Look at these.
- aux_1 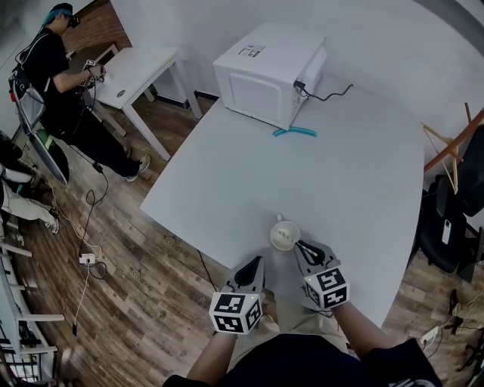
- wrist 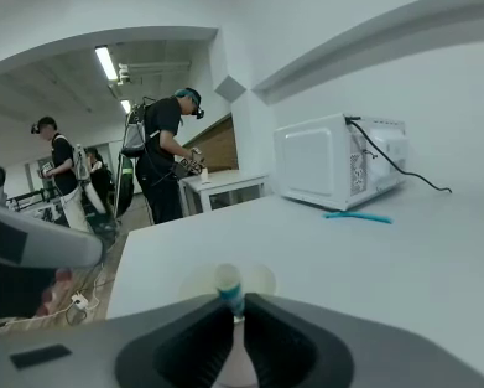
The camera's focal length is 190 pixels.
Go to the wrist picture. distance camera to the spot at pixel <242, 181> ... 1.34 meters.
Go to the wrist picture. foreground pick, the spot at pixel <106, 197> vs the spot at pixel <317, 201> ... The spot at pixel <317, 201>.
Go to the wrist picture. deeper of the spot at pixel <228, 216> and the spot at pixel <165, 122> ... The spot at pixel <165, 122>.
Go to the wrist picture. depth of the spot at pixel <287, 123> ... 1.40 meters.
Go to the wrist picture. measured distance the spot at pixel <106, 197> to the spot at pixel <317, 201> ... 2.85 meters.
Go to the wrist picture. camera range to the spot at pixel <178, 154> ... 1.26 meters.
